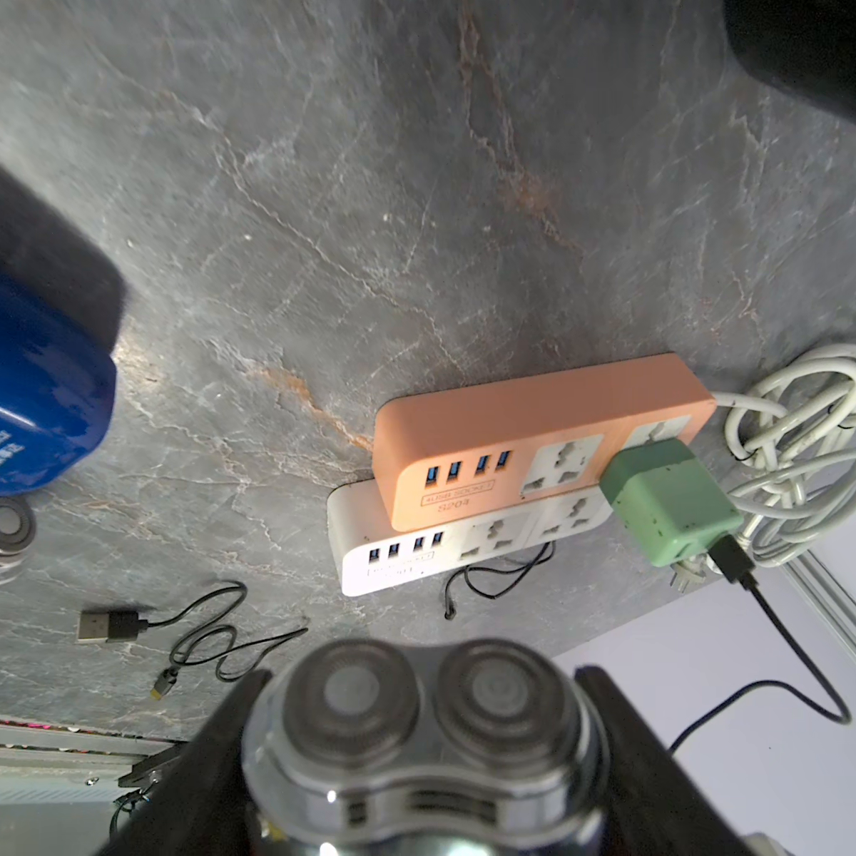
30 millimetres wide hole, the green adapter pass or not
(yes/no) No.
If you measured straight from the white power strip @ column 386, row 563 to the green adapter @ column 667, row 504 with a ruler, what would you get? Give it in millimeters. 127 millimetres.
